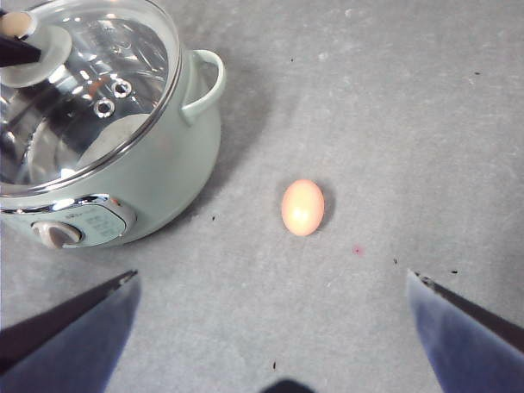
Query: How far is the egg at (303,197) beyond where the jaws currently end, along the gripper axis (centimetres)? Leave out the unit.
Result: 23.9
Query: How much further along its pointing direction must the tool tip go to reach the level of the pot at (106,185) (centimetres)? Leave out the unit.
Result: 19.1
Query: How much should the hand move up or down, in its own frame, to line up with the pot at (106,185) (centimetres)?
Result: down: 2.9
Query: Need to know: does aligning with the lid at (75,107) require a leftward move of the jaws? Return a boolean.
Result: True
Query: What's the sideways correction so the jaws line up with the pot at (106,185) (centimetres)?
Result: left: 14.5
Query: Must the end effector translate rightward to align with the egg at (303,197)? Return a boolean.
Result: True
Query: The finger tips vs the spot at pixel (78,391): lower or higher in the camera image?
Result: Higher
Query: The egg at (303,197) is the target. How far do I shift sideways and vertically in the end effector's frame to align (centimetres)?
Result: right: 2.1; down: 5.7
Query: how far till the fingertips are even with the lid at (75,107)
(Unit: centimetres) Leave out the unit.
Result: 34.9
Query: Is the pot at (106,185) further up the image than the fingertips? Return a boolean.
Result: True
